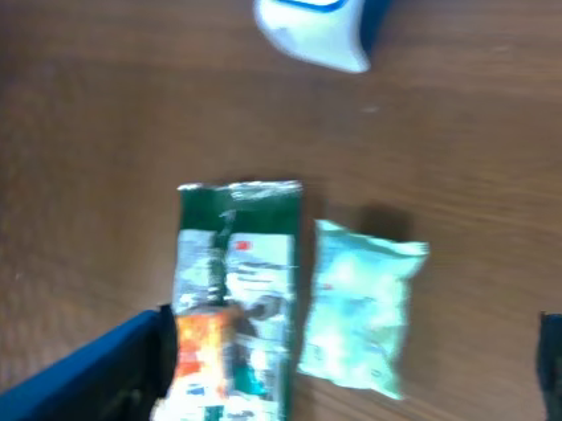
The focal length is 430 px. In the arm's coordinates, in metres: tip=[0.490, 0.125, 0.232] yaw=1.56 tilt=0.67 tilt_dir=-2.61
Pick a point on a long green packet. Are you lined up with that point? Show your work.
Long green packet: at (239, 227)
Where the gripper would land if lowered straight down: (470, 269)
Offset right in the image ≈ -0.195 m
Offset up in the image ≈ 0.030 m
Image right, in the arm's axes = (cos(yaw), sin(yaw)) = (cos(1.56), sin(1.56)) = (0.011, 1.000)
Image up, in the arm's axes = (-sin(yaw), cos(yaw)) = (-1.000, 0.011)
Move = offset right × image right + offset up × image up = -0.195 × (0.011, 1.000) + 0.030 × (-1.000, 0.011) = (-0.032, -0.195) m
New position = tip + move = (0.490, 0.125) + (-0.032, -0.195) = (0.458, -0.070) m
Distance to move = √((-0.032)² + (-0.195)²) = 0.198 m
Lined up (within 0.02 m)? 0.198 ≥ 0.02, so no
